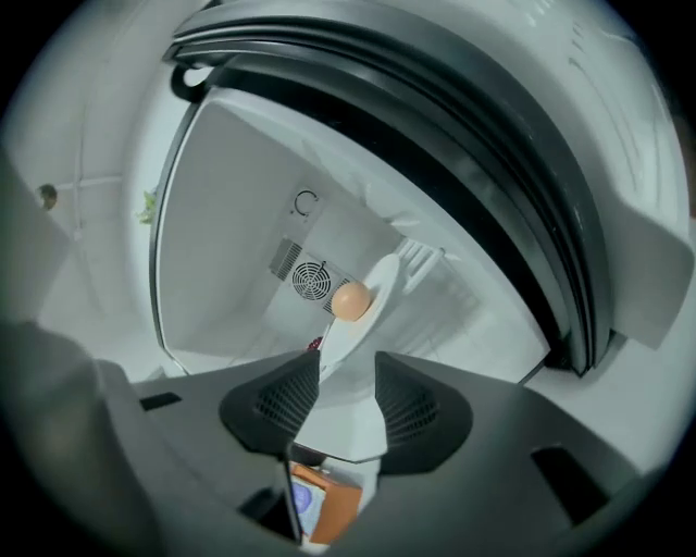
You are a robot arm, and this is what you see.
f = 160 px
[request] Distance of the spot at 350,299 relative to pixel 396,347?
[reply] That's roughly 25.5 cm.
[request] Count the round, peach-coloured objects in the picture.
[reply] Just one
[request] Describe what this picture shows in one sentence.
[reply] A gripper with two dark fingers is in front of an open, white-lined compartment with a vent at the back, and a smooth peach-coloured round object is by a flat white piece in the middle.
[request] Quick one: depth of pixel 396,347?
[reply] Its depth is about 35.2 cm.
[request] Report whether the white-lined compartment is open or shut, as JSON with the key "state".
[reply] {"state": "open"}
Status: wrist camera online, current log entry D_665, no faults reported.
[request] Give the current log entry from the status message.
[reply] D_665
